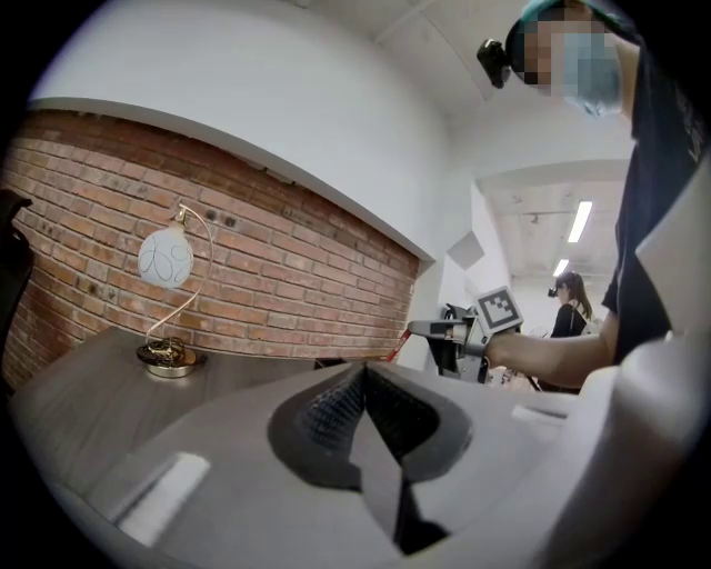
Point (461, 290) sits 45.6 inches from the camera.
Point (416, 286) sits 42.9 inches from the camera.
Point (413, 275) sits 43.1 inches from the camera.
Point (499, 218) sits 96.6 inches from the camera.
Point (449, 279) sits 40.2 inches from the camera.
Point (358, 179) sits 24.2 inches from the camera.
